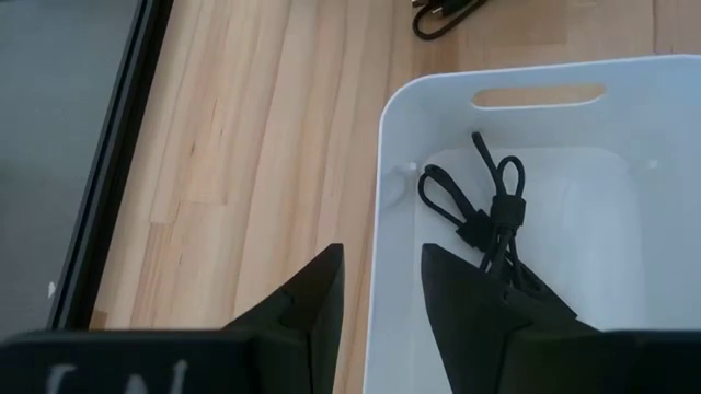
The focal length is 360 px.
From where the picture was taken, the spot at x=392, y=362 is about 17.6 cm away.
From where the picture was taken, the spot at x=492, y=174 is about 19.8 cm away.
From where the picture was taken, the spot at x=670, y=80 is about 14.3 cm away.
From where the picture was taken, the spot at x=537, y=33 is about 23.3 cm away.
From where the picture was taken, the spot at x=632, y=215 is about 19.2 cm away.
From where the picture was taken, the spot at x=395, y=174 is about 19.5 cm away.
